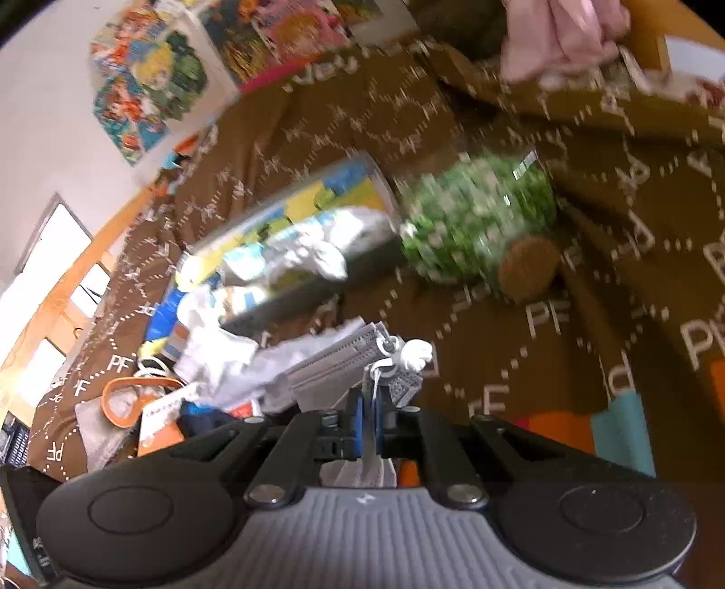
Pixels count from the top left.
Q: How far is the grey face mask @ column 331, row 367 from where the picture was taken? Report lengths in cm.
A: 14.7
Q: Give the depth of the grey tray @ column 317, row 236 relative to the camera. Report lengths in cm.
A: 30.3
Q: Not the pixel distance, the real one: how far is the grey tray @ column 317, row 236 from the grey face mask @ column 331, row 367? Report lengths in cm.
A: 18.6
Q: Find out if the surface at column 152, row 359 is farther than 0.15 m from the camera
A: Yes.
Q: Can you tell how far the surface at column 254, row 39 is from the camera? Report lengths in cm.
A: 76.3
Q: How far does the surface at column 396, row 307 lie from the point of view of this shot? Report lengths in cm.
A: 27.4
